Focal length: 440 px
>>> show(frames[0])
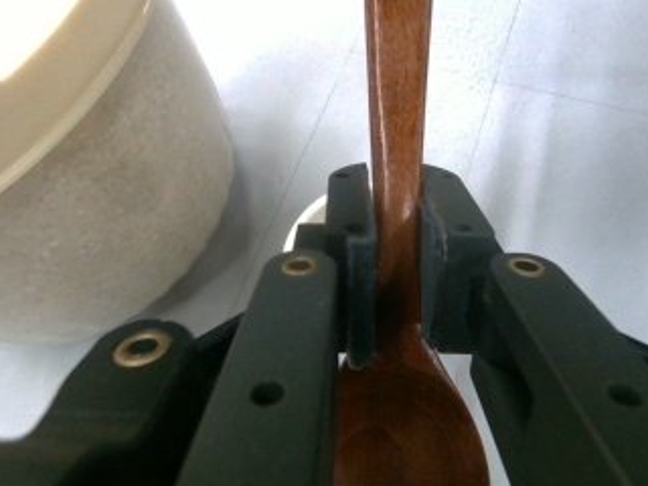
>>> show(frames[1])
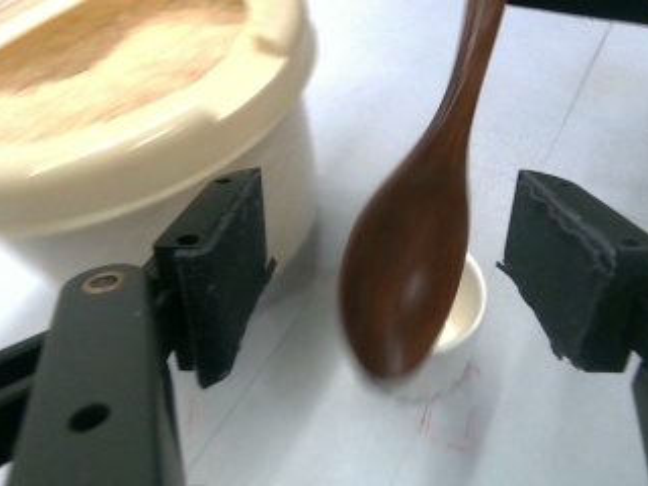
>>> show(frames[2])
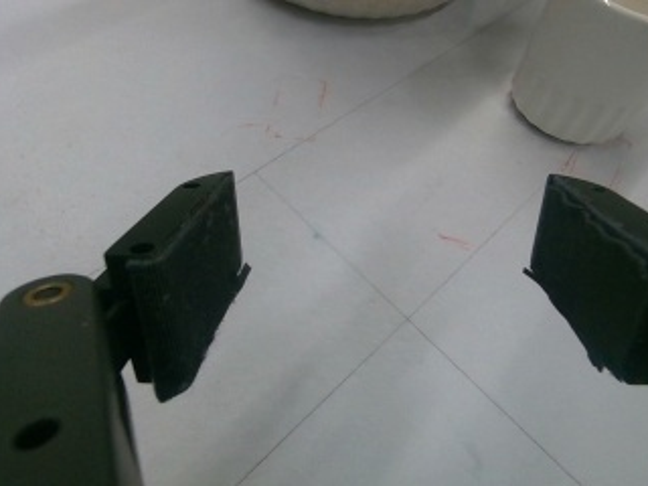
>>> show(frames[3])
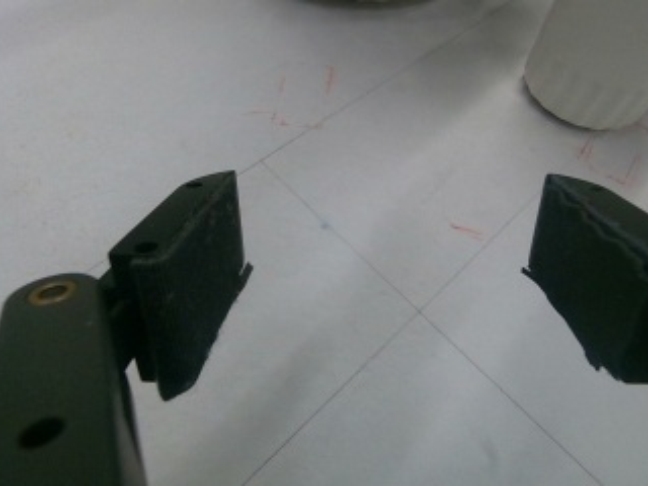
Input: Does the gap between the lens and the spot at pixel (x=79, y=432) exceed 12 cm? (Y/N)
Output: N
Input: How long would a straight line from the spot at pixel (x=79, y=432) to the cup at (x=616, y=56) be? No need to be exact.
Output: around 21 cm
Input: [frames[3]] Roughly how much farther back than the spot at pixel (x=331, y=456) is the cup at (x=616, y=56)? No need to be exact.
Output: around 3 cm
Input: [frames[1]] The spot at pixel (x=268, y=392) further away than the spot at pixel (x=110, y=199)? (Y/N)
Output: Y
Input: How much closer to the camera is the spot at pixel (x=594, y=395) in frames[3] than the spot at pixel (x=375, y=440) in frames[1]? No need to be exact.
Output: 8 cm
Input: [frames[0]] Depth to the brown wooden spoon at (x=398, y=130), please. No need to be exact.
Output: around 9 cm
